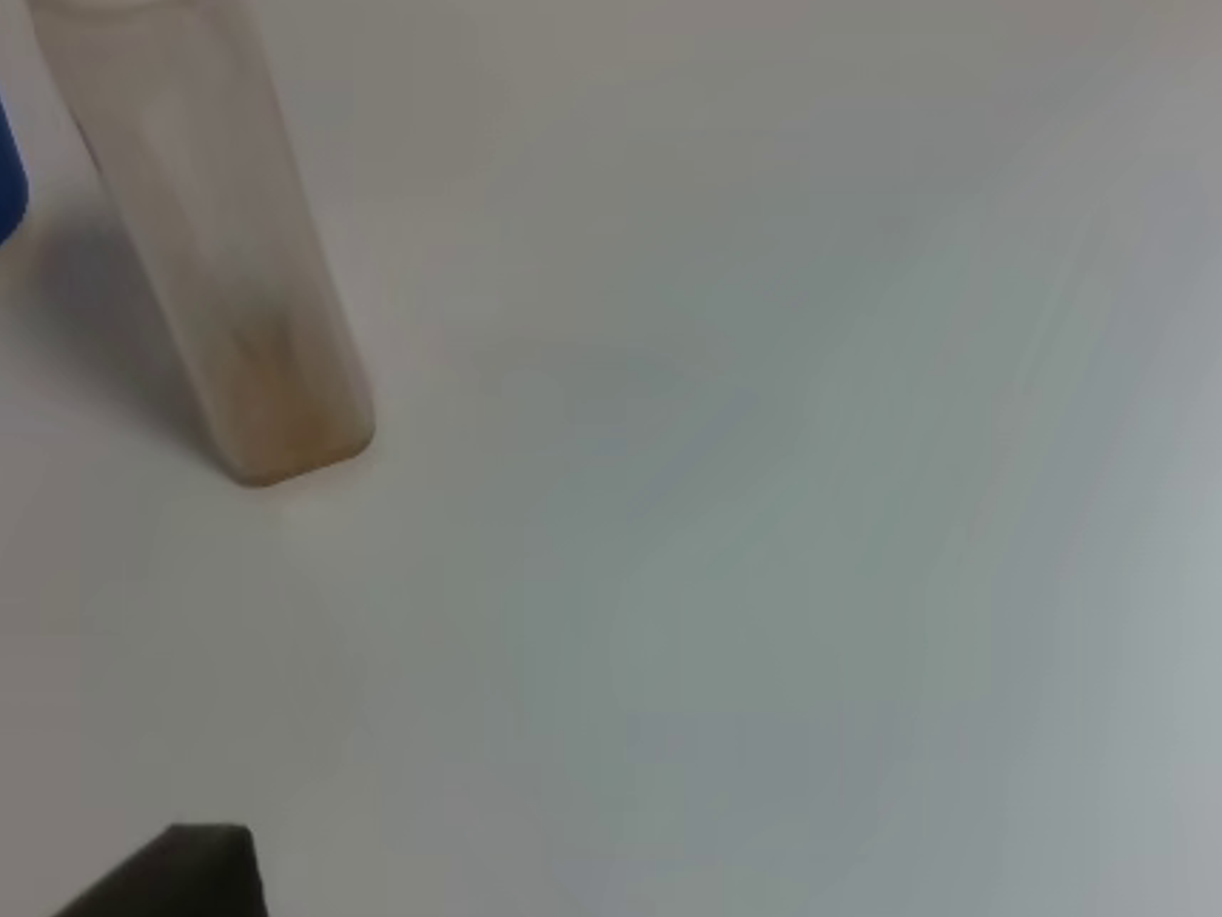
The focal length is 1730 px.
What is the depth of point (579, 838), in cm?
38.7
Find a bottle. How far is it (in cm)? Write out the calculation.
Pixel: (155, 52)
Endpoints: (106, 187), (279, 122)
Apparent span = √((279 − 106)² + (187 − 122)²) = 185 px
Physical span ≈ 3.9 cm
Depth = focal length × physical span / apparent span = 1730 × 3.9 / 185 = 36.5 cm
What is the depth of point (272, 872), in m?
0.379
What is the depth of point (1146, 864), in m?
0.386
